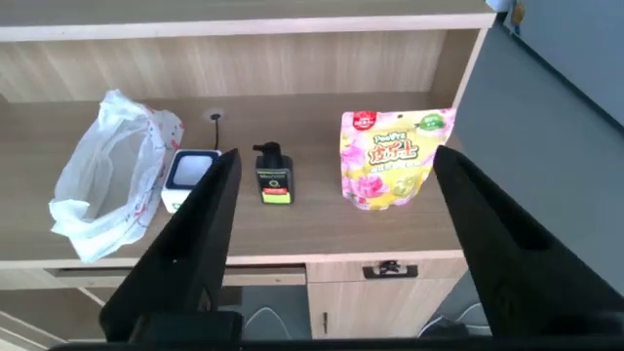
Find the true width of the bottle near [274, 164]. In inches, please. 2.4 inches.
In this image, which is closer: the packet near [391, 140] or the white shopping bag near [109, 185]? The packet.
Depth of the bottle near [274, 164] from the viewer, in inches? 21.1 inches.
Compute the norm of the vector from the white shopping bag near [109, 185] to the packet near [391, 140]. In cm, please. 55.9 centimetres.
